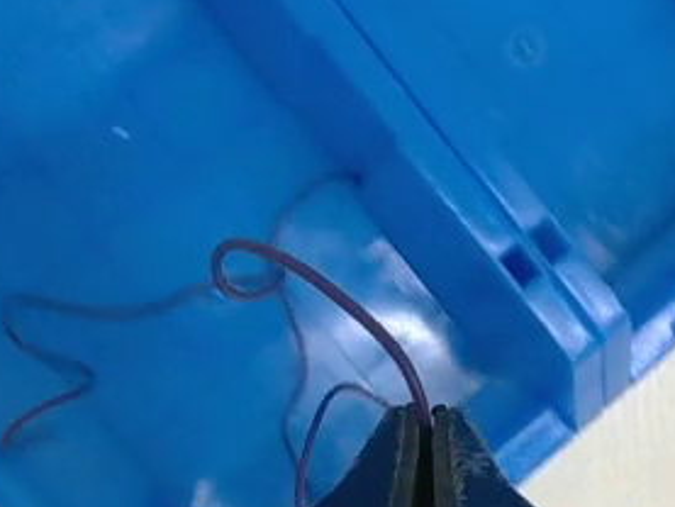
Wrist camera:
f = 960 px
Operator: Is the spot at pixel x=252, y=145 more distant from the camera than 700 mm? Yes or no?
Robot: no
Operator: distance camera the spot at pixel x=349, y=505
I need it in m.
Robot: ~0.100 m
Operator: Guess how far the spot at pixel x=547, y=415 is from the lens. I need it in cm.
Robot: ~31.3 cm
